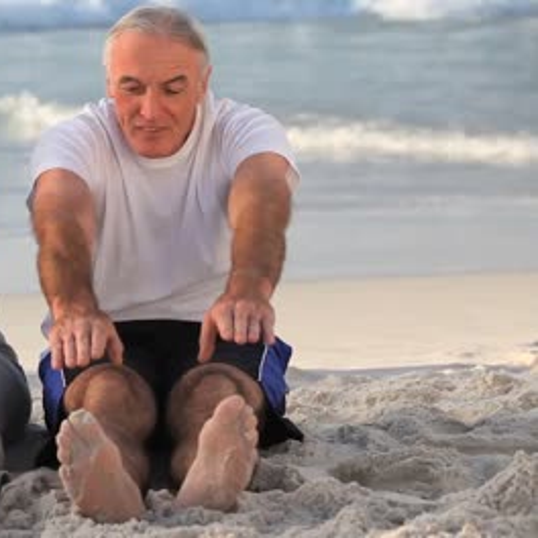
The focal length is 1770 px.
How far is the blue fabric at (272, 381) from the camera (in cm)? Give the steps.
Endpoints: (278, 337), (270, 409)
Actual size: about 17.3 cm
Size in pixels = sqrt((278 - 270)^2 + (409 - 337)^2) = 72 px
Distance = focal length * actual size / size in pixels = 1770 * 17.3 / 72 = 425.3 cm
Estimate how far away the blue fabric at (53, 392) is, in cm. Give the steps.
Endpoints: (44, 351), (55, 435)
Actual size: about 20.2 cm
Size in pixels = sqrt((55 - 44)^2 + (435 - 351)^2) = 85 px
Distance = focal length * actual size / size in pixels = 1770 * 20.2 / 85 = 420.6 cm
